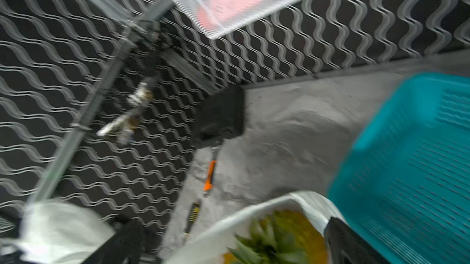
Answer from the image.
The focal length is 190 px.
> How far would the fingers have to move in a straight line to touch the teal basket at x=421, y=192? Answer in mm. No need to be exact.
398 mm
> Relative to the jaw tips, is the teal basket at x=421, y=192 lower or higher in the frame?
higher
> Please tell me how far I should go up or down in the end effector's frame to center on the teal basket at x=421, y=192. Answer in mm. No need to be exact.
down by 157 mm
